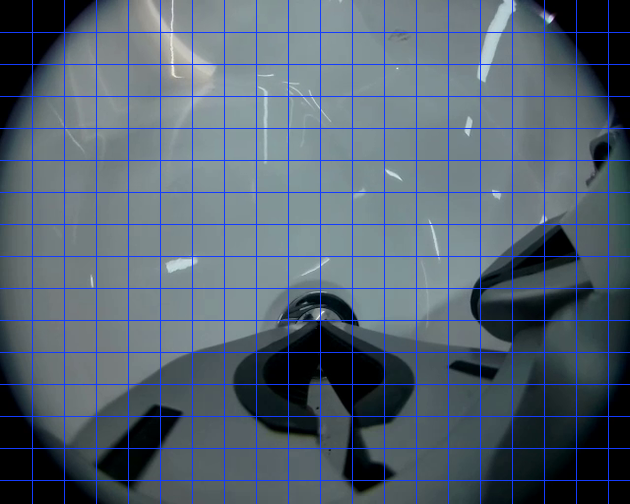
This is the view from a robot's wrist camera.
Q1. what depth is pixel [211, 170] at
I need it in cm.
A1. 11.5 centimeters

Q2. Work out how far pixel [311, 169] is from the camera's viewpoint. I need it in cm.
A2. 15.1 centimeters

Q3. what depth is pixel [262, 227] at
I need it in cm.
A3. 11.2 centimeters

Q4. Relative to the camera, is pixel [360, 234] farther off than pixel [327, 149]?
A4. no

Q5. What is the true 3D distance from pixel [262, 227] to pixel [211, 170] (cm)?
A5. 8.3 centimeters

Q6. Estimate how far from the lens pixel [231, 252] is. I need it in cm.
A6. 10.0 centimeters

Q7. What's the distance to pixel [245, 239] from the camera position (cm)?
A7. 10.5 centimeters

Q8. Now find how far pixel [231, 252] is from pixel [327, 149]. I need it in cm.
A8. 16.7 centimeters

